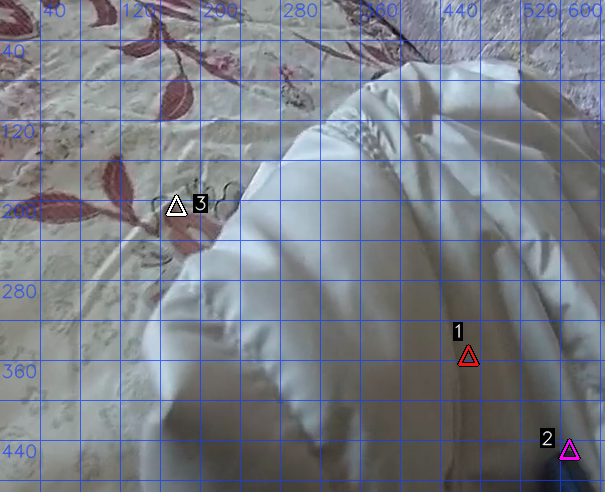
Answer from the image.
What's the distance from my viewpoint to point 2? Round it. From the look of it, point 2 is 11 cm from the camera.
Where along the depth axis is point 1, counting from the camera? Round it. Along the camera's viewing axis, point 1 is 11 cm out.
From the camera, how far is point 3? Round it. The photo places point 3 at a depth of 20 cm.
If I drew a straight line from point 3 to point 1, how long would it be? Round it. The segment joining point 3 and point 1 has a length of 13 cm.
